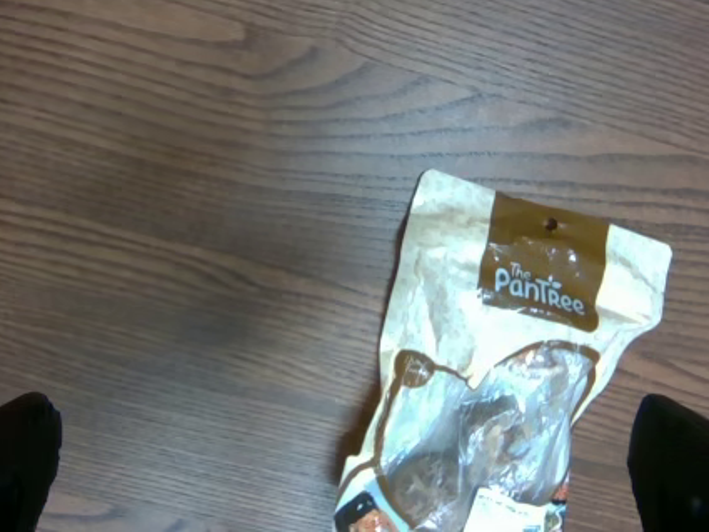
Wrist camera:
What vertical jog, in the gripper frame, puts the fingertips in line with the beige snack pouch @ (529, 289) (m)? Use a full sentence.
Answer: For the arm to point straight at the beige snack pouch @ (529, 289), its up/down shift in the tool frame is 0.082 meters down.
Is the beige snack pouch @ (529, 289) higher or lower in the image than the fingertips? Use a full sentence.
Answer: In the image, the beige snack pouch @ (529, 289) appears higher than the fingertips.
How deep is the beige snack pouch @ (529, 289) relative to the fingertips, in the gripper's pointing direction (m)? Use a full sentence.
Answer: In the gripper's forward direction, the gap from the tips to the beige snack pouch @ (529, 289) measures 0.177 meters.
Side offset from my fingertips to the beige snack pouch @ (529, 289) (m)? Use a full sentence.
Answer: The side-to-side move that centers the gripper on the beige snack pouch @ (529, 289) is 0.104 meters right.
